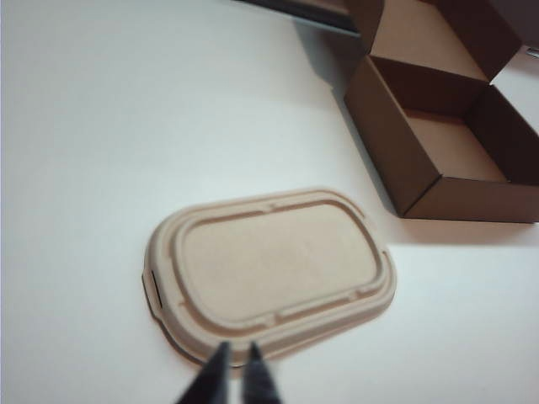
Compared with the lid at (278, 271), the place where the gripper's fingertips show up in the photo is lower.
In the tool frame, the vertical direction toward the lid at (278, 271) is down.
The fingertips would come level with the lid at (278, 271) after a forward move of 0.15 m.
